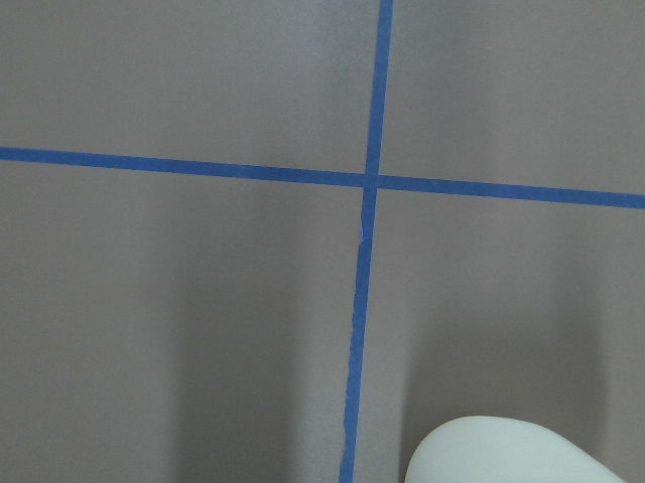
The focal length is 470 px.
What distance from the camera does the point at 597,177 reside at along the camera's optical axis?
1.102 ft

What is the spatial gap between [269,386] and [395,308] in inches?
4.30

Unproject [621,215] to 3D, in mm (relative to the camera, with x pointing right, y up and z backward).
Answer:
(214, 17, -334)

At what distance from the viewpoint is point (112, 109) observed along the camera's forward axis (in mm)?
352

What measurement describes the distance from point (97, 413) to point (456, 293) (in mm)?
281

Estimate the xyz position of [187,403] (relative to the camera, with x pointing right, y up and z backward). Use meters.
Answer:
(-0.101, -0.121, -0.345)

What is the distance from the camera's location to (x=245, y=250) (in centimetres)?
34.6

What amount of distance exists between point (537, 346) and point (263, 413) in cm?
20.5

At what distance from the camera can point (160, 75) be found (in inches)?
13.83

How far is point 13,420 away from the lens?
351mm

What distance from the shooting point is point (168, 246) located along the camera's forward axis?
0.35 meters

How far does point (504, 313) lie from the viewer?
337 millimetres

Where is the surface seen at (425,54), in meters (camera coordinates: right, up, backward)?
(0.075, 0.136, -0.343)

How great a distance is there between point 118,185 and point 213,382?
0.538 feet

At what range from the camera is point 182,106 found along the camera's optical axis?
35.0 centimetres

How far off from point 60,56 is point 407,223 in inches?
11.52

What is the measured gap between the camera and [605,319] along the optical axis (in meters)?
0.33

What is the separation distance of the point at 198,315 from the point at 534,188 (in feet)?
0.86
